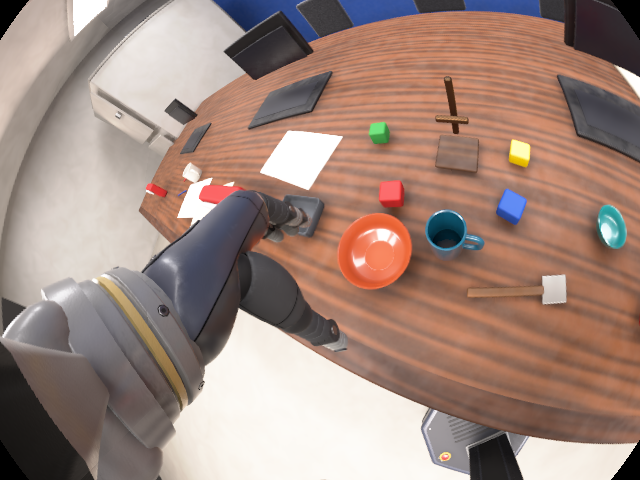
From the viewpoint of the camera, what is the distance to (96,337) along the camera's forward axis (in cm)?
3.1

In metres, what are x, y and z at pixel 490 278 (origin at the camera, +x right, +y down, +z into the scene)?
(0.311, 0.070, 0.330)

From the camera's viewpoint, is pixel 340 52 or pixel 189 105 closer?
pixel 340 52

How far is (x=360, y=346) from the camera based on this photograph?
1.381 feet

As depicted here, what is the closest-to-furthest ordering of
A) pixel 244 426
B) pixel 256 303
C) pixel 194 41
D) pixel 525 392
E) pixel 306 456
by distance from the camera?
1. pixel 256 303
2. pixel 525 392
3. pixel 306 456
4. pixel 244 426
5. pixel 194 41

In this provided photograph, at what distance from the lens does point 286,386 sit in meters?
1.274

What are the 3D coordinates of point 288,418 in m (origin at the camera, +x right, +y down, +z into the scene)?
(-0.209, 1.186, 1.177)

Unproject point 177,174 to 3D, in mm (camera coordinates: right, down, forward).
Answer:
(-1138, -523, 1518)

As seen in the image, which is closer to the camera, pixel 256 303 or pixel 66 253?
pixel 256 303

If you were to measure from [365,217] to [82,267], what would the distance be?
465.2 cm

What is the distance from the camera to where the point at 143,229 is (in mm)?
3287

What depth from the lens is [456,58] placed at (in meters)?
0.508

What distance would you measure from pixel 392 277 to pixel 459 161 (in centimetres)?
29.5

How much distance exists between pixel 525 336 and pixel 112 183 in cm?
469.1

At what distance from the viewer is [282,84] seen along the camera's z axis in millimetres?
1050

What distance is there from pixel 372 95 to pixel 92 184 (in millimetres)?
4309

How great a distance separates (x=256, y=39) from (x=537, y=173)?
3.560 feet

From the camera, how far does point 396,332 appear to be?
39.4cm

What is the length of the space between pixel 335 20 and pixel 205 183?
2041 millimetres

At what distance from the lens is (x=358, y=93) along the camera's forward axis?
26.91 inches

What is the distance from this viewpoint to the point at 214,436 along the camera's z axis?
141.9 cm

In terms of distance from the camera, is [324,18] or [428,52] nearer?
[428,52]

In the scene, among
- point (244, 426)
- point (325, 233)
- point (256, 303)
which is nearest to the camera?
point (256, 303)
